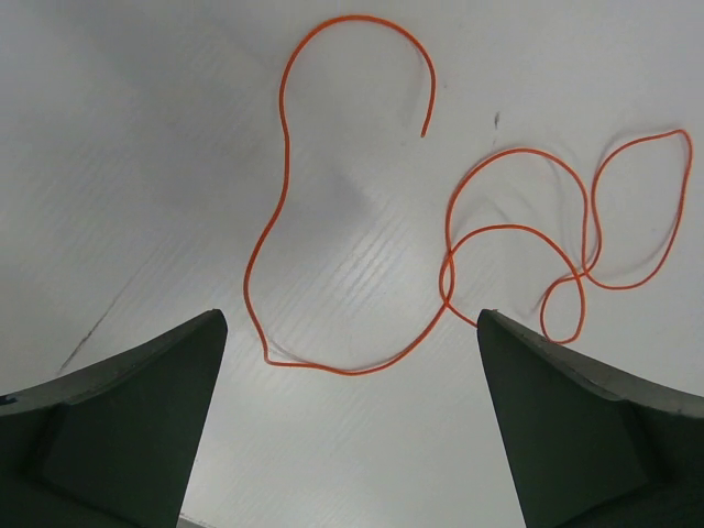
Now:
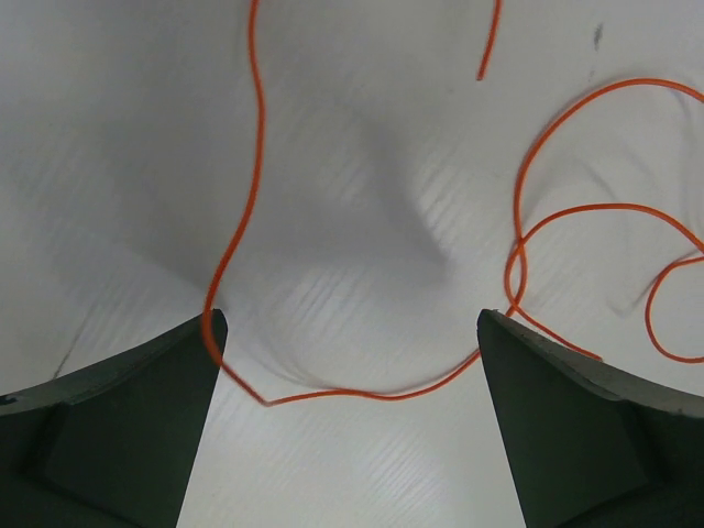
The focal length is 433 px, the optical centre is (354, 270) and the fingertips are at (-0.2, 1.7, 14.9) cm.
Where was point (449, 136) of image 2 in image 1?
[401, 174]
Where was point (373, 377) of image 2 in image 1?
[340, 356]
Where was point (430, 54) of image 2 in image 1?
[391, 118]
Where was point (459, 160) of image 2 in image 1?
[407, 191]
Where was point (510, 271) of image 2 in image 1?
[443, 276]
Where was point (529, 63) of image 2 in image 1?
[454, 130]
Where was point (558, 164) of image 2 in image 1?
[475, 200]
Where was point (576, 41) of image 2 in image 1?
[484, 120]
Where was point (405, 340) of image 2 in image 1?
[365, 325]
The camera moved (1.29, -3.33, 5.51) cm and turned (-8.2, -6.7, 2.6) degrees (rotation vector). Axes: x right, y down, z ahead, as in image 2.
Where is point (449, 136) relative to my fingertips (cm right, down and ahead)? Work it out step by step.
In image 1: (401, 174)
Lens distortion: small
With the camera's turn undone = (401, 174) rotated by (8.2, 6.7, -2.6) degrees = (450, 100)
Disparity in y = 100 − 136 = -36 px
Pixels from centre = 100 − 270 = -170 px
Depth = (focal length × move down − pixels from centre × move ahead) ÷ disparity = (433 × (-3.33) − (-170) × 5.51) ÷ (-36) = (-1441.89 − (-936.7)) ÷ (-36) = -505.19 ÷ (-36) = 14.0 cm
Right of the camera = (x − centre x) × depth ÷ focal length = (449 − 354) × 14.0 ÷ 433 = 3.1 cm
Down from the camera = (y − centre y) × depth ÷ focal length = (136 − 270) × 14.0 ÷ 433 = -4.3 cm
From the fingertips = (right, down, depth) − fingertips = (3.1, -4.3, 14.0) − (-0.2, 1.7, 14.9) = (3.3, -6.0, -0.9) cm
If I closed now, would that point be between the fingertips? no
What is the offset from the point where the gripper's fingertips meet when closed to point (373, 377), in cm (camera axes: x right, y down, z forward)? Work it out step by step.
In image 1: (340, 356)
Lens distortion: small
With the camera's turn undone = (340, 356) rotated by (8.2, 6.7, -2.6) degrees = (393, 292)
Disparity in y = 292 − 377 = -85 px
Pixels from centre = 292 − 270 = 22 px
Depth = (focal length × move down − pixels from centre × move ahead) ÷ disparity = (433 × (-3.33) − 22 × 5.51) ÷ (-85) = (-1441.89 − 121.22) ÷ (-85) = -1563.11 ÷ (-85) = 18.4 cm
Right of the camera = (x − centre x) × depth ÷ focal length = (373 − 354) × 18.4 ÷ 433 = 0.8 cm
Down from the camera = (y − centre y) × depth ÷ focal length = (377 − 270) × 18.4 ÷ 433 = 4.5 cm
From the fingertips = (right, down, depth) − fingertips = (0.8, 4.5, 18.4) − (-0.2, 1.7, 14.9) = (1.0, 2.8, 3.5) cm
If I closed now, would that point be between the fingertips? no
